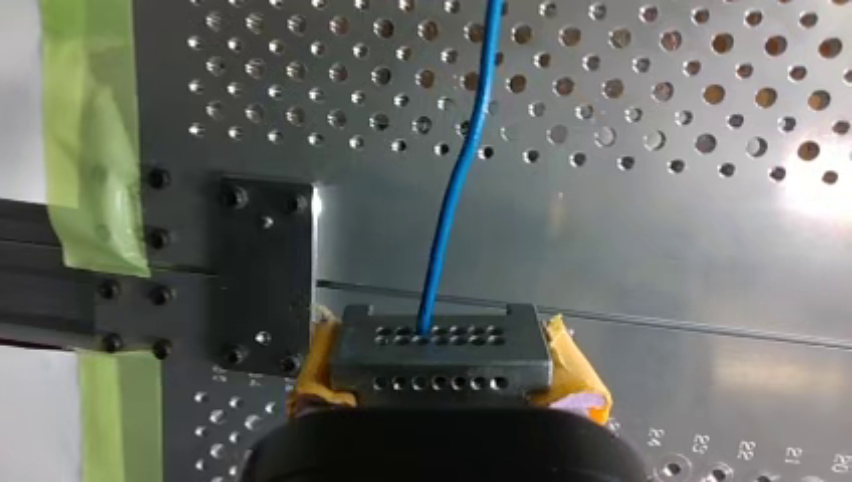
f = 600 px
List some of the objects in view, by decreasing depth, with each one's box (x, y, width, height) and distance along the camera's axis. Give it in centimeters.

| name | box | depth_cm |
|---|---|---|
| green tape | [78, 351, 85, 131] | 33.3 |
| perforated metal plate | [163, 357, 126, 125] | 32.6 |
| green tape | [40, 0, 109, 277] | 29.7 |
| black metal bracket | [211, 177, 104, 199] | 29.2 |
| perforated metal plate | [137, 0, 715, 482] | 25.8 |

